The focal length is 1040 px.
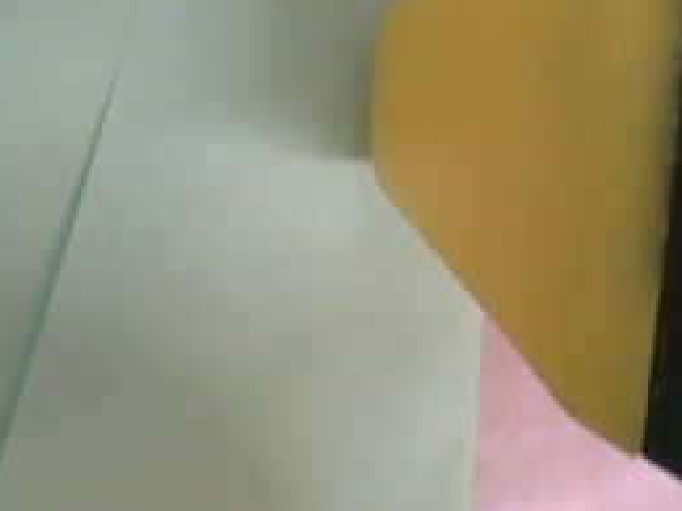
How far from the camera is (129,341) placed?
0.079 meters

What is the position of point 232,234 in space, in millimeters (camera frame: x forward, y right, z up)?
(84, -9, 2)

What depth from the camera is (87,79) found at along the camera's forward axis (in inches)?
3.00

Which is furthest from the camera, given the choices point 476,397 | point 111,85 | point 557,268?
point 476,397

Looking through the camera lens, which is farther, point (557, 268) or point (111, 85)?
point (111, 85)

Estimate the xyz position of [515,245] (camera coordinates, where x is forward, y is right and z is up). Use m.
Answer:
(0.060, 0.010, 0.001)

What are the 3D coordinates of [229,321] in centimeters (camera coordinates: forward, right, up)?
(8.4, -0.9, -0.5)

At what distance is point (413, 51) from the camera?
78mm

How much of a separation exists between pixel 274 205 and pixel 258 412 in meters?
0.017

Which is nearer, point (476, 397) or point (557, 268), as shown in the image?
point (557, 268)

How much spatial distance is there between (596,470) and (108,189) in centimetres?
6.2

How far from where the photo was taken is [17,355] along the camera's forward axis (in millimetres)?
74

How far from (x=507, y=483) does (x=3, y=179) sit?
0.188 ft

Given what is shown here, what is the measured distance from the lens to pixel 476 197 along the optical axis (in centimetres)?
6.6

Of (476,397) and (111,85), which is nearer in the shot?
(111,85)

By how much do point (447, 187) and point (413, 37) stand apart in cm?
1.4

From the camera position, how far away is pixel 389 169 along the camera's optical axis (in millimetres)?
85

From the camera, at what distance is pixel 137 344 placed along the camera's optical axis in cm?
7.9

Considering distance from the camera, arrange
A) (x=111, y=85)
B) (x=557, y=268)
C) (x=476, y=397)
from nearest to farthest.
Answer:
(x=557, y=268) < (x=111, y=85) < (x=476, y=397)

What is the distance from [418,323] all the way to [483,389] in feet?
0.036

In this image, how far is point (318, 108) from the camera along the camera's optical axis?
8.8cm

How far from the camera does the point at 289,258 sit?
0.087 meters

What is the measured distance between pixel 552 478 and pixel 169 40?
0.193 ft
